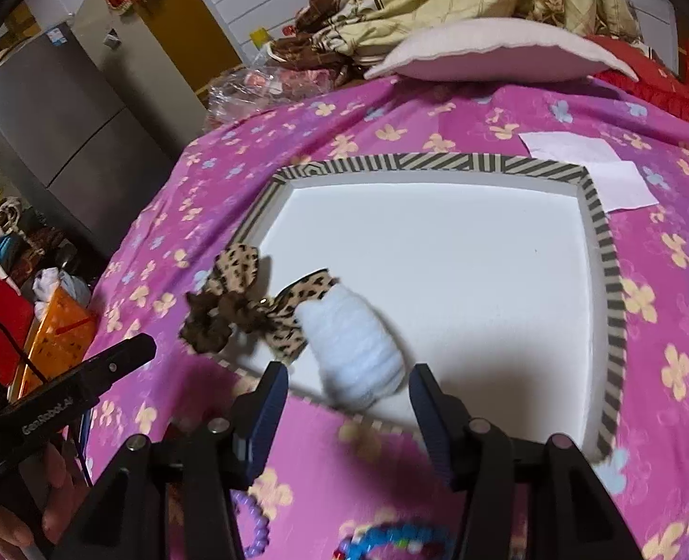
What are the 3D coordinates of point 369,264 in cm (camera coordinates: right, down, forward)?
(2.1, -1.3, 24.2)

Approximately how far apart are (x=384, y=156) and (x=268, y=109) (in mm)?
580

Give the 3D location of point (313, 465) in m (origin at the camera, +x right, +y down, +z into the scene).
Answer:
(-0.021, 0.124, 0.167)

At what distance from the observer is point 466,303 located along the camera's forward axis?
0.628 feet

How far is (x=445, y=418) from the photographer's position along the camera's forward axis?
7.8 centimetres

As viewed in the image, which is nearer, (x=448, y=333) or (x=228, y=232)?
(x=448, y=333)

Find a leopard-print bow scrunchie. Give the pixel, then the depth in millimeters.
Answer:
(245, 302), 222 millimeters

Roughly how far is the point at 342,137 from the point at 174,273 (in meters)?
0.310

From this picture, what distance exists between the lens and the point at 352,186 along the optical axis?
1.016 feet

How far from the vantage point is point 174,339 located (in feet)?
0.952

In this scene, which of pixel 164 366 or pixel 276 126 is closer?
pixel 164 366

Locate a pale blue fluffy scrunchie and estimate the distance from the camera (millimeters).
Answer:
(356, 345), 159 millimeters

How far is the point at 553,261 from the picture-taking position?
179 mm

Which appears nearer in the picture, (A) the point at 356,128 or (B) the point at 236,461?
(B) the point at 236,461

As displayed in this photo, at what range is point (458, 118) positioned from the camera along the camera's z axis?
32.9 centimetres

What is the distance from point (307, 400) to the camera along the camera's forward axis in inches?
7.47

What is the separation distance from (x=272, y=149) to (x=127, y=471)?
0.522 metres

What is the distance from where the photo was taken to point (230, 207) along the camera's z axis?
14.19 inches

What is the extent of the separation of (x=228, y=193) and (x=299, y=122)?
0.669ft

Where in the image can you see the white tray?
(610, 274)
